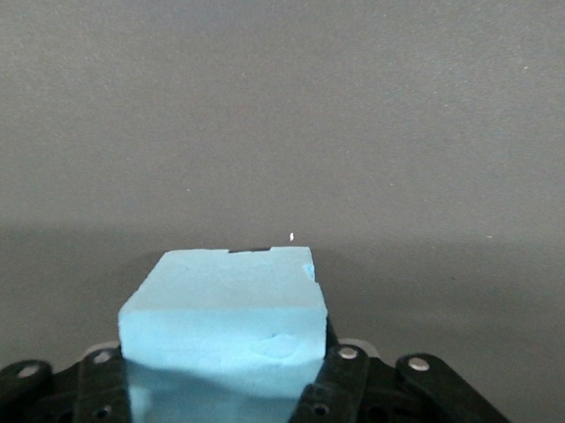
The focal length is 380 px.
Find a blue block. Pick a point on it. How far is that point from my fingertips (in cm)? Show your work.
Where the fingertips would meet: at (237, 335), depth ≈ 16.4 cm
Blue block: at (222, 329), depth ≈ 10.9 cm
Ahead = object depth - fingertip depth = 10.9 - 16.4 = -5.5 cm
Right of the fingertips ≈ -0.1 cm
Down from the fingertips ≈ -2.3 cm
Distance = √(ahead² + right² + down²) = √((-5.5)² + (-0.1)² + (-2.3)²) = 6.0 cm
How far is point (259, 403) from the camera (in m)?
0.112
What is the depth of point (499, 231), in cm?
17.9
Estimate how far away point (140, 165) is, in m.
0.175
